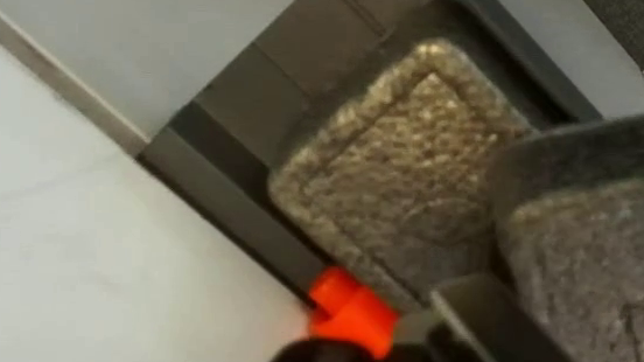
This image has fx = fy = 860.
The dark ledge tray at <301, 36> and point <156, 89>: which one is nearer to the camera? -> The dark ledge tray at <301, 36>
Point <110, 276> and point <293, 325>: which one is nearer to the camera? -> Point <110, 276>
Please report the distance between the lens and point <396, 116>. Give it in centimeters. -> 16.4 cm
